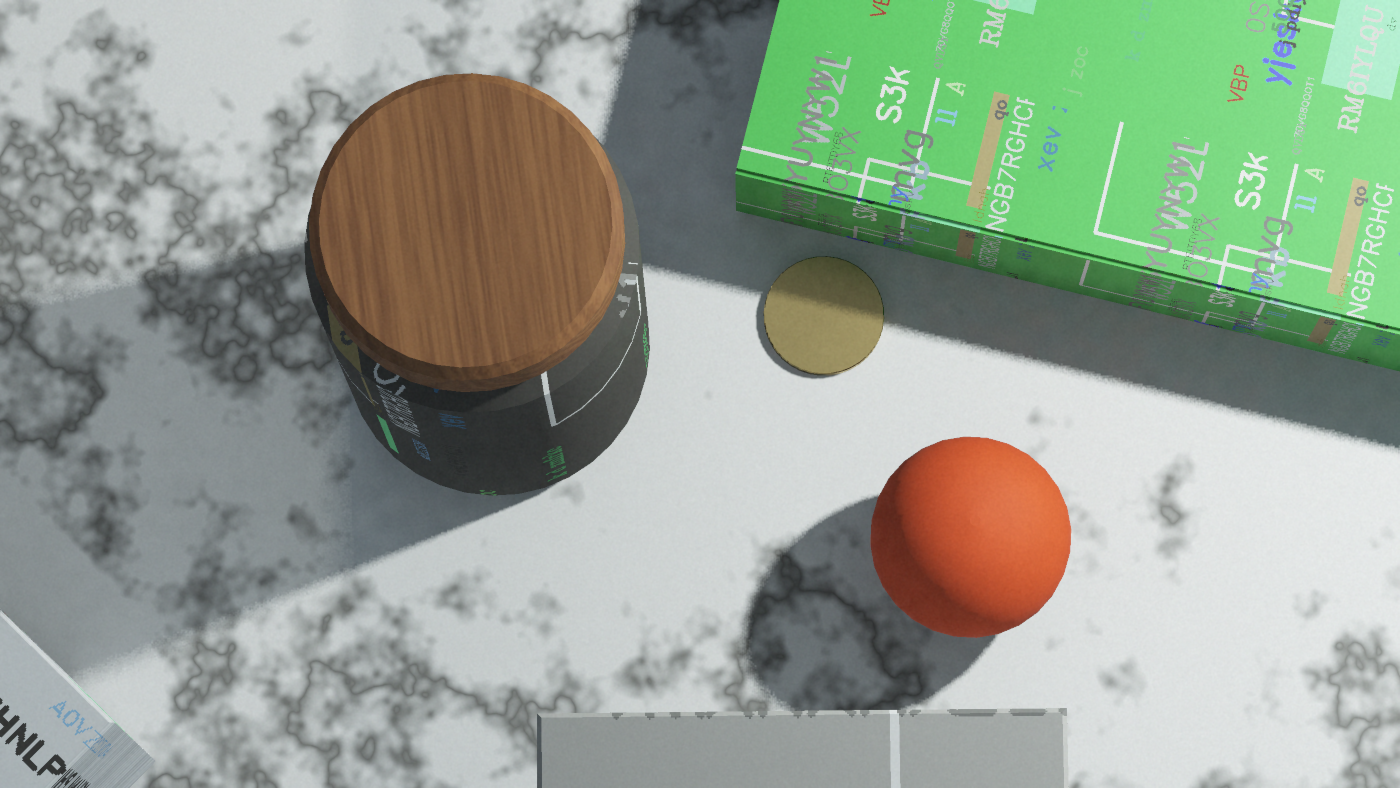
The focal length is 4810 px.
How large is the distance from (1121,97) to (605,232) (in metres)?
0.138

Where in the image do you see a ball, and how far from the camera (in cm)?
[970, 537], 93.4 cm

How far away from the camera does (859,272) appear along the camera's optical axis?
0.983 meters

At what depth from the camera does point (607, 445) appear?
0.970 metres

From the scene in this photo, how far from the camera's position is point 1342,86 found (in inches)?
37.68

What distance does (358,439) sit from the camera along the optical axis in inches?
38.56

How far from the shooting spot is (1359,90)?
3.139 ft

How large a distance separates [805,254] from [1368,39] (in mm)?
122

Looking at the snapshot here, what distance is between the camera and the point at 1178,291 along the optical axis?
3.149ft

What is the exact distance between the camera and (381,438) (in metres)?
0.962

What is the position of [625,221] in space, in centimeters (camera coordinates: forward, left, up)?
(88.7, 1.4, 3.2)

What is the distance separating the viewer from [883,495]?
0.949 m

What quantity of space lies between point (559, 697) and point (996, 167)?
0.138 metres

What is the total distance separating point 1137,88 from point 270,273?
181 mm

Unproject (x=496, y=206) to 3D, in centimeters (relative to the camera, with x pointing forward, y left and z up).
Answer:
(86.9, 3.7, 3.4)

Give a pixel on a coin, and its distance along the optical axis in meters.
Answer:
(823, 315), 0.981 meters
